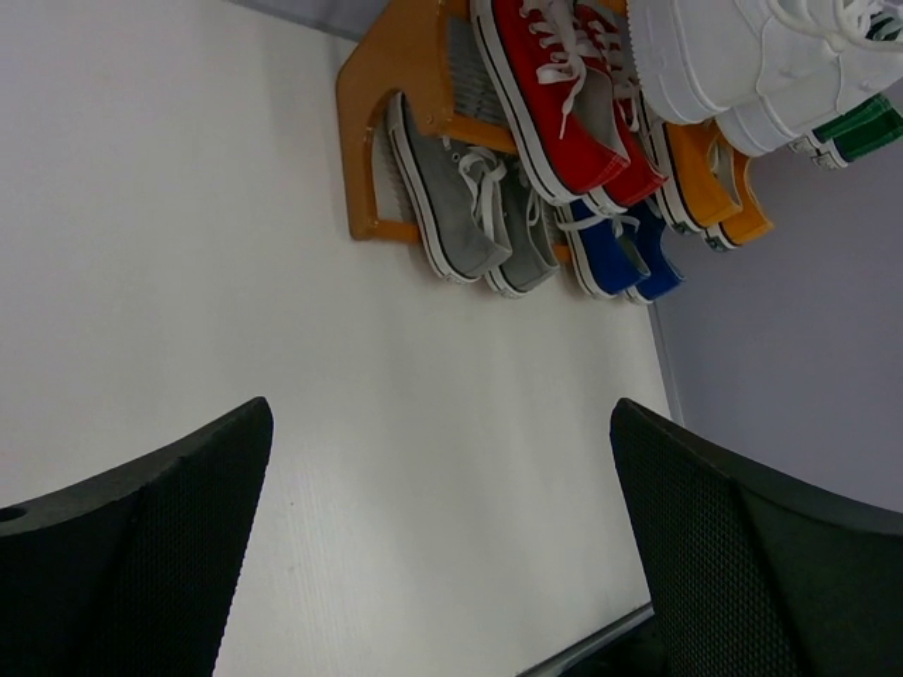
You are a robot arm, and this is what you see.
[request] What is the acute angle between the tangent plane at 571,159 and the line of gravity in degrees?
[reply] 30°
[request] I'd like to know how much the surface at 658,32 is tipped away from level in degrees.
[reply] 86°
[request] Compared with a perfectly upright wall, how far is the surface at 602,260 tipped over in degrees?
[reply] 26°
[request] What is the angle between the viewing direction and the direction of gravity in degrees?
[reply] 39°
